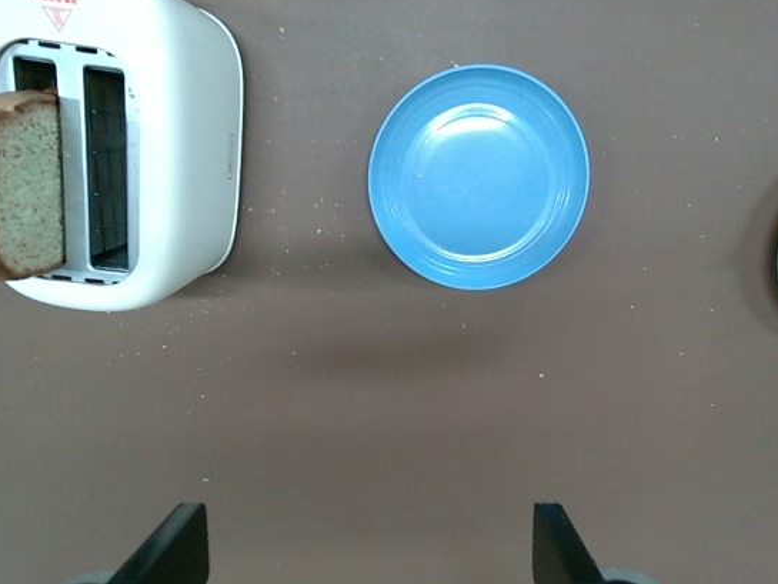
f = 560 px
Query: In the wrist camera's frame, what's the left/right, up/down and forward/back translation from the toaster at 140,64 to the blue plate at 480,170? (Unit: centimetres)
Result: right by 23.1 cm, down by 2.3 cm, forward by 17.2 cm
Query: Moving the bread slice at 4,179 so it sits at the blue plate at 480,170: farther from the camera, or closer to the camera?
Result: farther
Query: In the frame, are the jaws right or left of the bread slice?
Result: right
